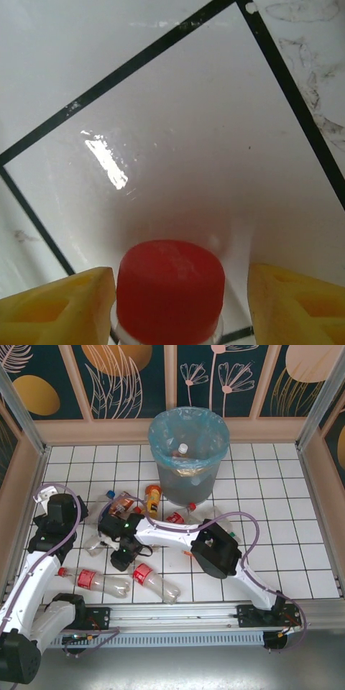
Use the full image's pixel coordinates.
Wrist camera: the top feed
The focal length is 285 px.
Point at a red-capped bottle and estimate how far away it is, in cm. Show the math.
Location: (170, 287)
Edges: (115, 292), (223, 292)
Apparent size = 223 − 115 = 108 px
True size ≈ 3.1 cm
Distance from the camera = focal length × true size / apparent size = 285 × 3.1 / 108 = 8.2 cm
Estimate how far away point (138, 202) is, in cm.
9.8
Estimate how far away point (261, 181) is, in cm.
8.8
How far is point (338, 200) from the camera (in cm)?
8.5
